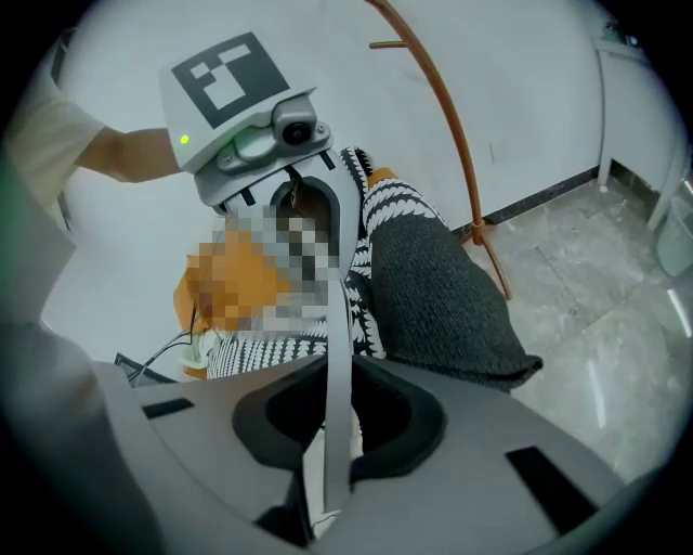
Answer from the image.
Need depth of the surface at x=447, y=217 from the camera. 65 cm
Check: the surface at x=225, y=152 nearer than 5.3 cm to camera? No
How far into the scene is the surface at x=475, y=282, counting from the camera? 14 cm
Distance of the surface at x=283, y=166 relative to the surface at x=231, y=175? 4 cm
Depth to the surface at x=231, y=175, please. 9 cm
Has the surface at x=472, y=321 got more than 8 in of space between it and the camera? No
